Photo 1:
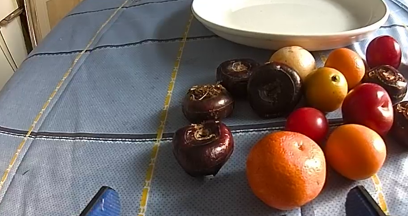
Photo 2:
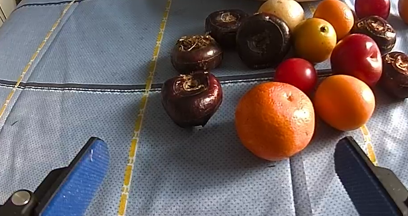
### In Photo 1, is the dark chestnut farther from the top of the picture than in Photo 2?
yes

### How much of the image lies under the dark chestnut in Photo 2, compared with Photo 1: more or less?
more

